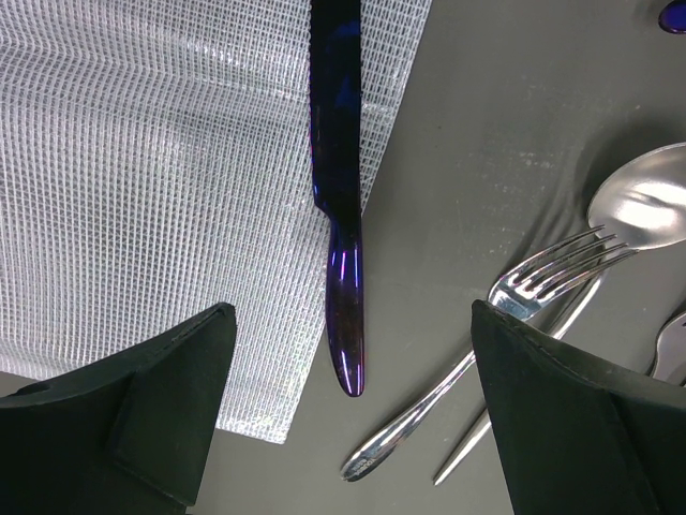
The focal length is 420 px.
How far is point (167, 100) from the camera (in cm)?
16.0
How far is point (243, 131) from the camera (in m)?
0.163
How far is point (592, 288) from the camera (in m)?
0.186
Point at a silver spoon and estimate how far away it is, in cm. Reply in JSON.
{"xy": [643, 204], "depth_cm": 15.3}
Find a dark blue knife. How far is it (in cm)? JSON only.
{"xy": [341, 215], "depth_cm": 17.2}
